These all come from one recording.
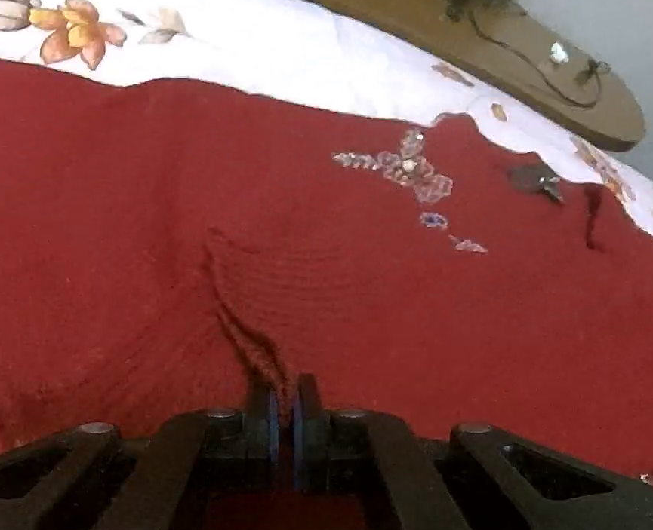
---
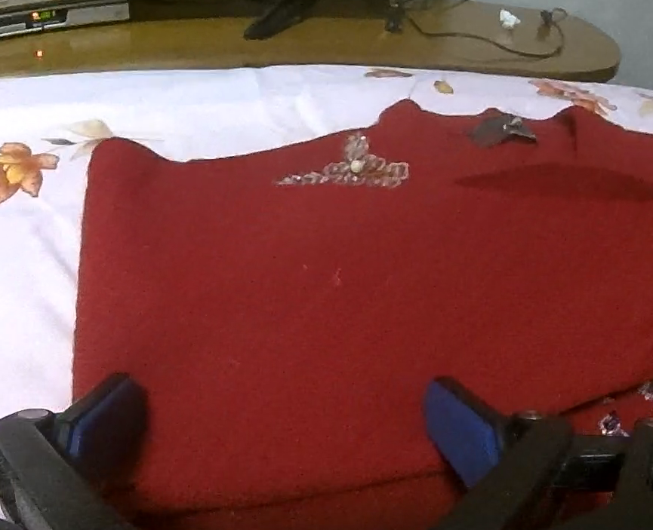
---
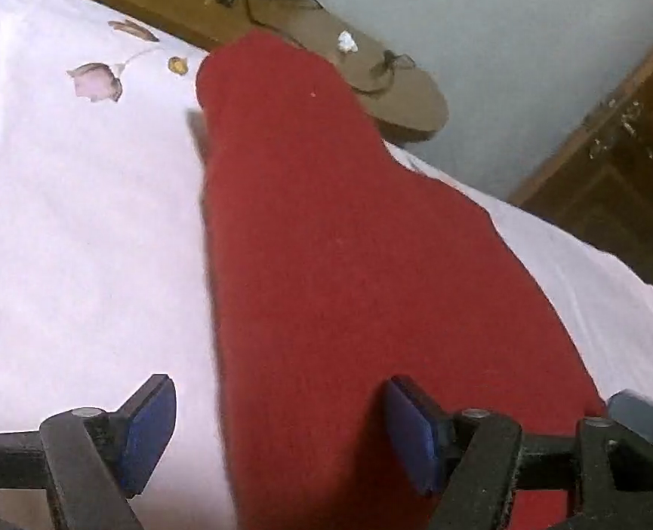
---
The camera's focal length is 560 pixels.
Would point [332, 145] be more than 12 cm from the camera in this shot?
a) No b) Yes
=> b
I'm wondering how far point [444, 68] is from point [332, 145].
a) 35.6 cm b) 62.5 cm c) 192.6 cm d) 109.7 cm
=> d
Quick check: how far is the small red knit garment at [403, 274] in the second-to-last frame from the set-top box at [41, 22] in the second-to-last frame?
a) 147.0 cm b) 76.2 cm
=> b
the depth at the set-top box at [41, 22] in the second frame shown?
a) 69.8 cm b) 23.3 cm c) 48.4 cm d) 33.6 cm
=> a
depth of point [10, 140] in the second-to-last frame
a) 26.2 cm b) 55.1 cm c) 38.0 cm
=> a
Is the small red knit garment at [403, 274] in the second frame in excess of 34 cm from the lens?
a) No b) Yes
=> a
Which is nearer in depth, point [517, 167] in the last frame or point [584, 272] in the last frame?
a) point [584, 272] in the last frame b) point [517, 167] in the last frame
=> a
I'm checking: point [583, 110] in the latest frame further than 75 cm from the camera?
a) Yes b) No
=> a
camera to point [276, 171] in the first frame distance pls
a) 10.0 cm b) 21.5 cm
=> b
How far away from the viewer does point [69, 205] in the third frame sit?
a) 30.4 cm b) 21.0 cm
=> b
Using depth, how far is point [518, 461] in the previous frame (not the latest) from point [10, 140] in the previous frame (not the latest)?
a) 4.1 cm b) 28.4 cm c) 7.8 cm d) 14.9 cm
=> b
